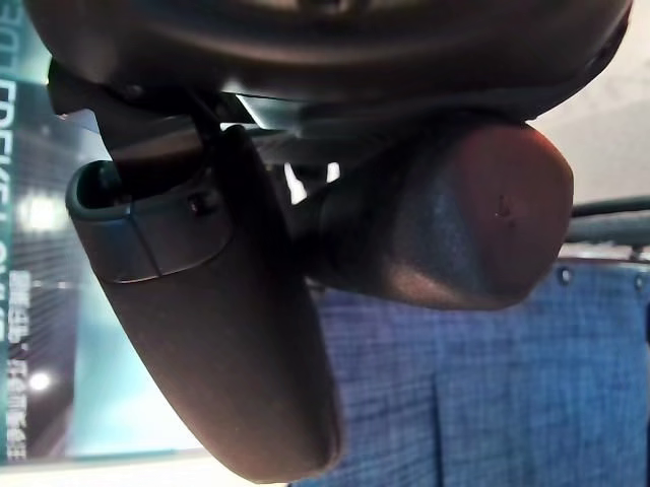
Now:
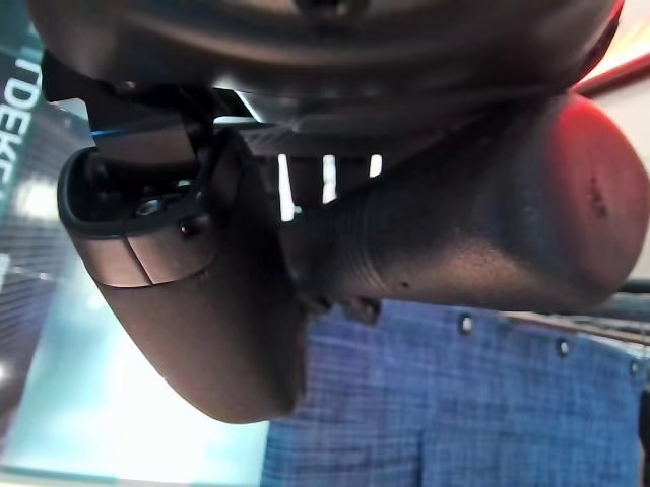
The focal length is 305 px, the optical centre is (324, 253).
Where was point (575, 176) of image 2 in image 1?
[486, 196]
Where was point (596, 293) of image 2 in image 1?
[516, 300]
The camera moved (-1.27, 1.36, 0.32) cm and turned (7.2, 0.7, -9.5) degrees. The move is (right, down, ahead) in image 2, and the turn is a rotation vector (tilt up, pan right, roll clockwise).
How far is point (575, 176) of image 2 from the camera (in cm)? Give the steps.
Match in image 1: (486, 196)
Lens distortion: small
Corrected for the turn = (486, 196) rotated by (-7.2, -0.7, 9.5) degrees = (484, 262)
Parallax in x = 484 - 575 = -91 px
Pixels from centre = 484 - 324 = 160 px
Depth = (focal length × move right - pixels from centre × move ahead) / parallax = (305 × (-1.27) - 160 × 0.32) / (-91) = (-387.35 - 51.2) / (-91) = -438.55 / (-91) = 4.8 cm
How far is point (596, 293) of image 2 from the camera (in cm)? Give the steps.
Match in image 1: (516, 300)
Lens distortion: small
Corrected for the turn = (516, 300) rotated by (-7.2, -0.7, 9.5) degrees = (503, 372)
Parallax in x = 503 - 596 = -93 px
Pixels from centre = 503 - 324 = 179 px
Depth = (focal length × move right - pixels from centre × move ahead) / parallax = (305 × (-1.27) - 179 × 0.32) / (-93) = (-387.35 - 57.28) / (-93) = -444.63 / (-93) = 4.8 cm
